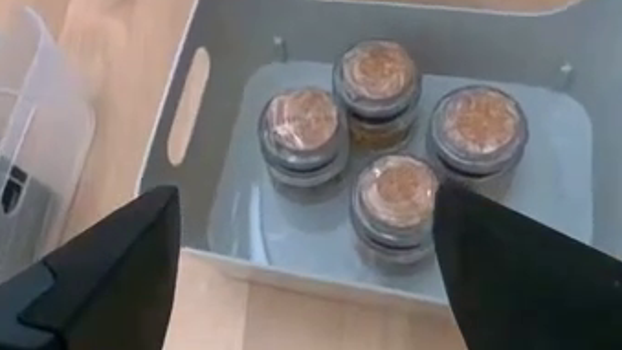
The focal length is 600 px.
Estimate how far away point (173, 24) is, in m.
0.368
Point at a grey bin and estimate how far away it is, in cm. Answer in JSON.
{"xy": [584, 59], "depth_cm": 27.2}
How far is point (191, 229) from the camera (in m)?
0.291
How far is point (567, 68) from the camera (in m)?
0.283
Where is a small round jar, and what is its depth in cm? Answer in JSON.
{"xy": [377, 74], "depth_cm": 26.3}
